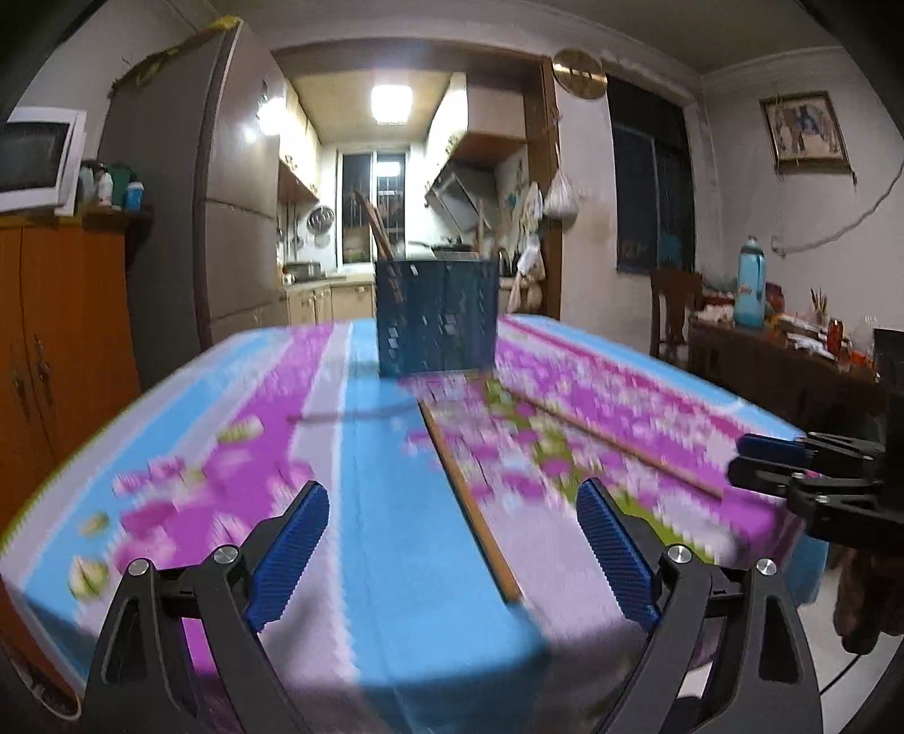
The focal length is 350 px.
Q1. Can I get the width of the blue perforated utensil holder near (438, 317)?
A1. 0.141 m.

Q2. How far is the blue perforated utensil holder near (438, 317) away from the fridge near (226, 215)?
A2. 0.879 m.

